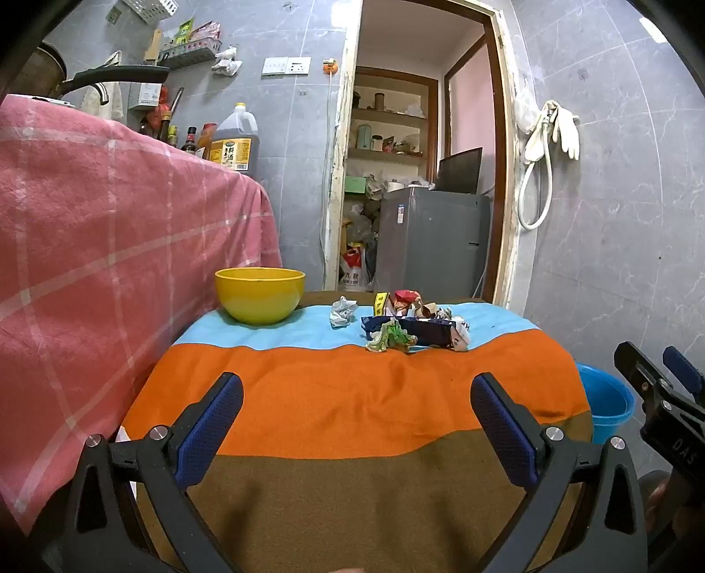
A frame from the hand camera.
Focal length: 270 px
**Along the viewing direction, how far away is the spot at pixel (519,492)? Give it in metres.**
Approx. 0.116 m.

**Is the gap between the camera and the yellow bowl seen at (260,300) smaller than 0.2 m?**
Nope.

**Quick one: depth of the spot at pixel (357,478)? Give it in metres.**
Approx. 0.145 m.

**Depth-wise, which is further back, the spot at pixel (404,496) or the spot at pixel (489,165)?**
The spot at pixel (489,165).

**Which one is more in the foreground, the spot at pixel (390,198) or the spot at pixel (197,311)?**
The spot at pixel (197,311).

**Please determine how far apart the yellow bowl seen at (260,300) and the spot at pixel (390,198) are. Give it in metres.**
Approx. 1.335 m.

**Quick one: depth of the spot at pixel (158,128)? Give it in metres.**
Approx. 0.608 m.

